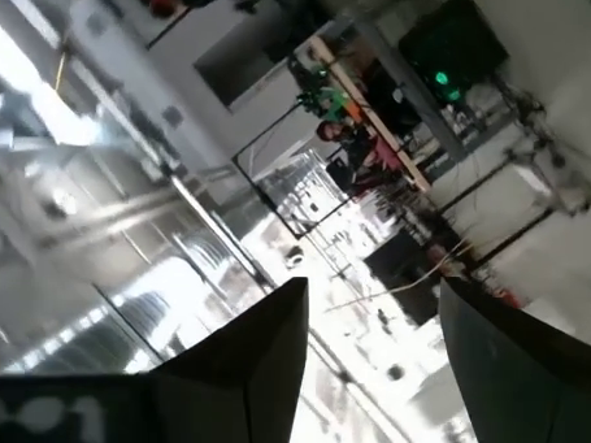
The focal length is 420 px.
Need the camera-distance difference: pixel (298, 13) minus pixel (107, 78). 0.84 meters.
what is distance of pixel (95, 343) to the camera 2.65 meters.
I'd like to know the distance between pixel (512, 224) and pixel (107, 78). 3.54 meters.
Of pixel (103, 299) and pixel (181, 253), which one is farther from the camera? Pixel (181, 253).
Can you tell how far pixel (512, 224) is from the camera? 2.96 meters.
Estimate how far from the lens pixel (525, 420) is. 0.06 meters.
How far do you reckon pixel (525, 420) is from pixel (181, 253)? 3.74 meters.
